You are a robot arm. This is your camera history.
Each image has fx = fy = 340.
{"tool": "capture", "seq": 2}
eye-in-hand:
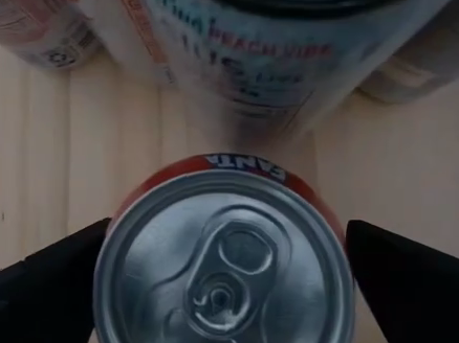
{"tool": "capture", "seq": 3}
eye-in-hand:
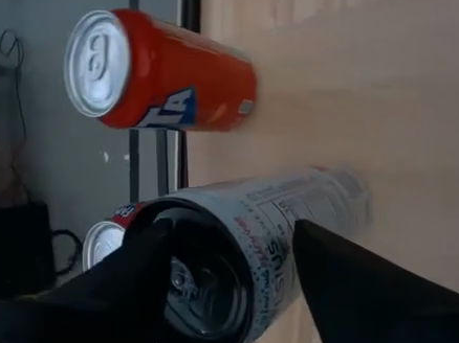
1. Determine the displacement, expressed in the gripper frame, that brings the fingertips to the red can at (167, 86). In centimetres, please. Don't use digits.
three centimetres left, four centimetres up and nine centimetres forward
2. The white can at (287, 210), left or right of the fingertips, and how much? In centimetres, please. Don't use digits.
two centimetres right
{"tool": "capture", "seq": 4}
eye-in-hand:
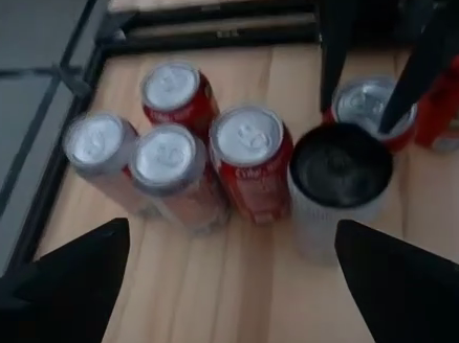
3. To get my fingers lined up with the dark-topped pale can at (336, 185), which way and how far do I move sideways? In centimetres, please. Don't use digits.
six centimetres right
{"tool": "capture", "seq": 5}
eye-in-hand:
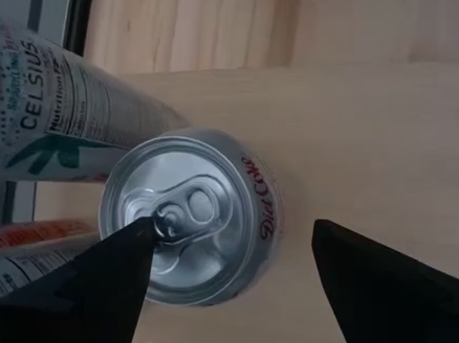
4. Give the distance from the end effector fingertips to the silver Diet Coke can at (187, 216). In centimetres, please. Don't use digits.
two centimetres
